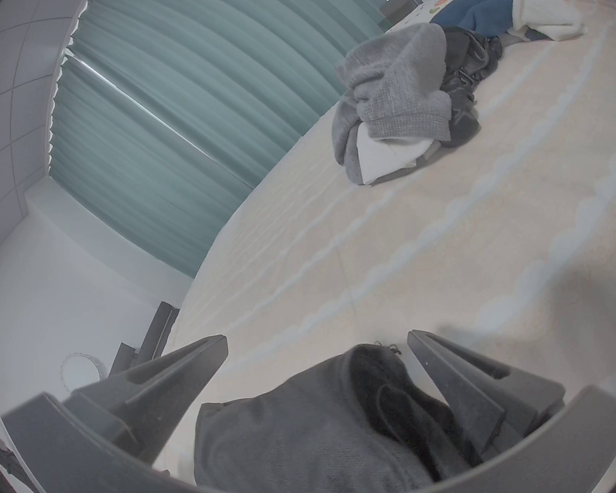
The spot at pixel <324, 352> and the spot at pixel <141, 215> differ in depth, and the closer of them is the spot at pixel <324, 352>.
Going straight from the spot at pixel <183, 279> to the spot at pixel <324, 352> covers 2.70 m.
The photo places the spot at pixel <220, 208> at a depth of 1.71 m.
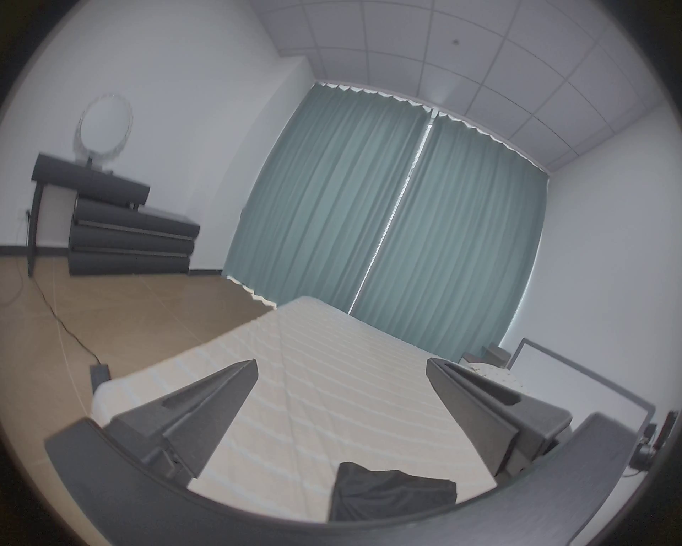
The spot at pixel <302, 246> and the spot at pixel <243, 423> differ in depth, and the closer of them is the spot at pixel <243, 423>.
Going straight from the spot at pixel <435, 325> to the spot at pixel <243, 423> covers 1.81 m.
The photo places the spot at pixel <435, 325> at a depth of 1.68 m.
